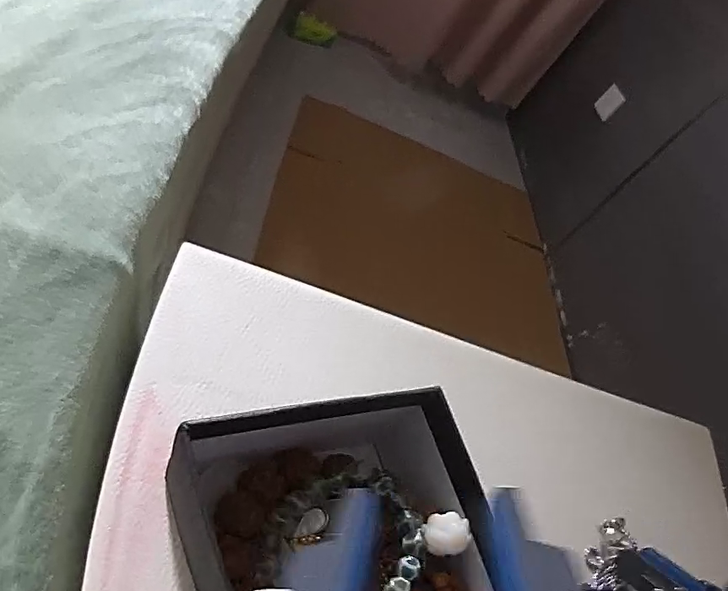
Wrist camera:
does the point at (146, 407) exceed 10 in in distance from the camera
No.
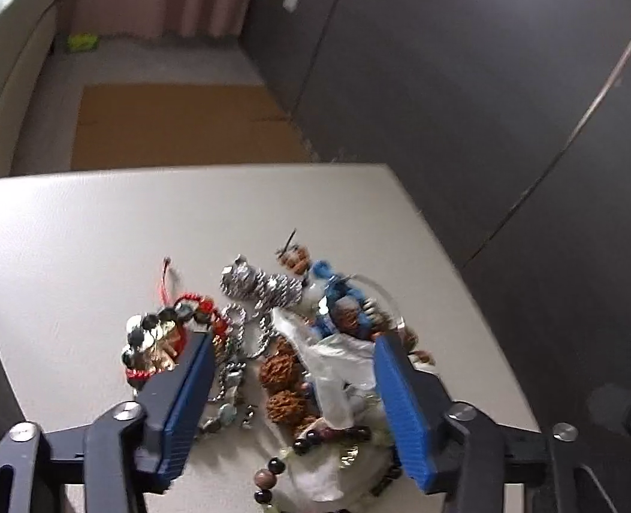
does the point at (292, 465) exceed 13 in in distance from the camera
No.
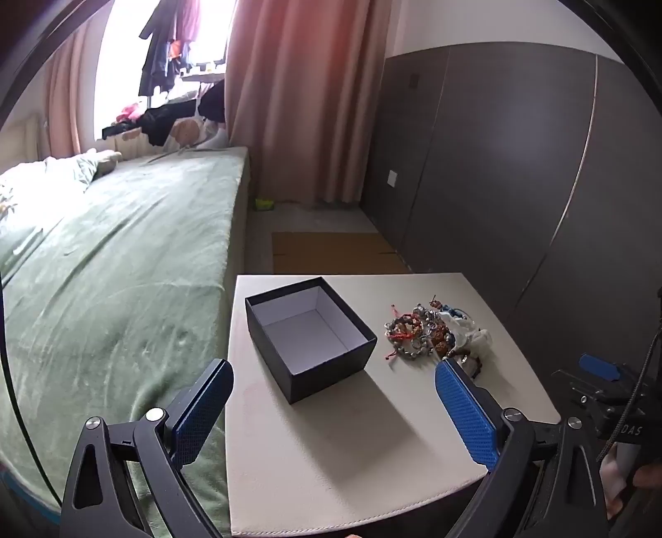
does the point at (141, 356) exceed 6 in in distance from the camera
Yes.
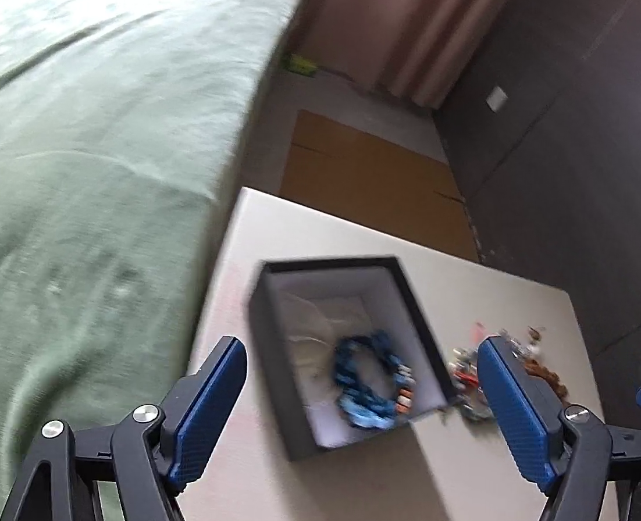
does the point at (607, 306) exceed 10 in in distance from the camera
Yes.
